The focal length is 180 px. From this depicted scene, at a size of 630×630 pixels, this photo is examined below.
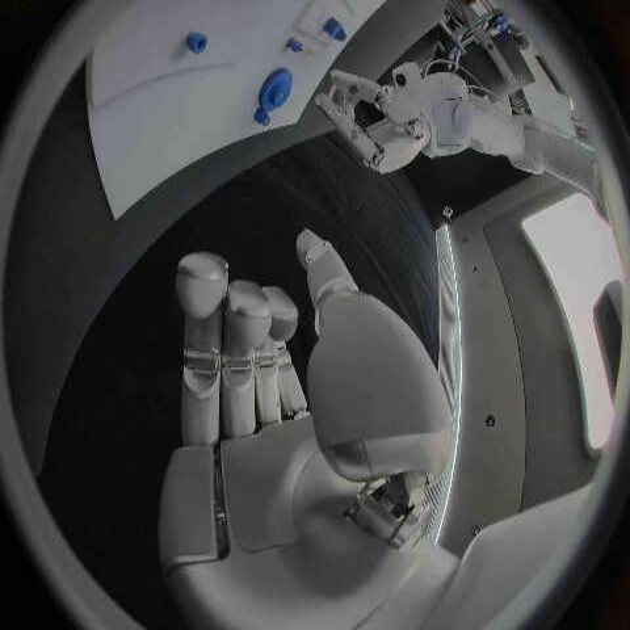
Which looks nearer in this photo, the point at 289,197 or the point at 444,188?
the point at 289,197

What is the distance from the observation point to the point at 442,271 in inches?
74.80

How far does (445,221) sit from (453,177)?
62.2 cm

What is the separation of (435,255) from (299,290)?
7.425 ft

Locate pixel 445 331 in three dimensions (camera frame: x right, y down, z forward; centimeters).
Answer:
(139.4, 13.3, 150.0)

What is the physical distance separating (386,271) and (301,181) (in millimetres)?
729

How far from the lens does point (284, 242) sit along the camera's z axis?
2.363 ft

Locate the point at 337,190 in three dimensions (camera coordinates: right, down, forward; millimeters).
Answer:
(181, -633, 1013)

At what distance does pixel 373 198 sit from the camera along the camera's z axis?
1.269 metres

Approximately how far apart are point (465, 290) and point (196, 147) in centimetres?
234.3

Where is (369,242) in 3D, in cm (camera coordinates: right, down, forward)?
(39.6, -38.7, 109.5)

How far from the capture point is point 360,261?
39.22 inches

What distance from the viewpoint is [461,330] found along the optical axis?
1.376 metres

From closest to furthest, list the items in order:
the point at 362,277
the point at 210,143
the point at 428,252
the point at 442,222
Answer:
the point at 210,143, the point at 362,277, the point at 428,252, the point at 442,222

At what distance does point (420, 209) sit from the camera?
6.863 feet

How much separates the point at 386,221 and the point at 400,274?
385 millimetres

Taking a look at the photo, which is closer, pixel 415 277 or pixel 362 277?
pixel 362 277

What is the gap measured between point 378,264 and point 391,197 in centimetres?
86.1

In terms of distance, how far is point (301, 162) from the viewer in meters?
0.882

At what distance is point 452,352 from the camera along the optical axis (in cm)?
134.6

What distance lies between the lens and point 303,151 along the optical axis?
0.917 m

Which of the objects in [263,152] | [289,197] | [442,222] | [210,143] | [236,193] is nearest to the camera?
[210,143]

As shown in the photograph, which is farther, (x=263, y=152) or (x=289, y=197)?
(x=289, y=197)
